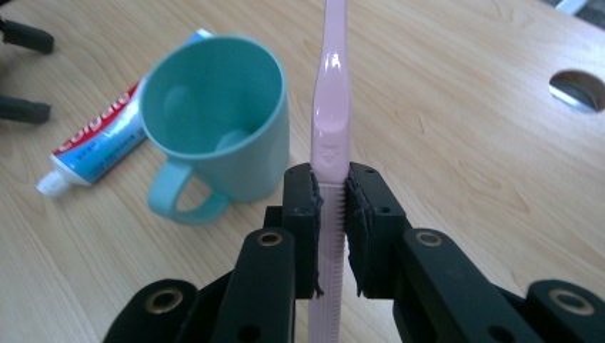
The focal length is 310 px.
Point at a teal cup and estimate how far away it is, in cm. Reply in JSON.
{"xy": [220, 122], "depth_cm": 25.7}
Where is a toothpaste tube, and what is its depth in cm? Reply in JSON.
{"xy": [107, 135], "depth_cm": 25.8}
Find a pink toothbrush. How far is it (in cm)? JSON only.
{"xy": [333, 107], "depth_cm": 9.4}
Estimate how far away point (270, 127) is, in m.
0.17
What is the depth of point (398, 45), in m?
0.32
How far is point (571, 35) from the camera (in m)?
0.30
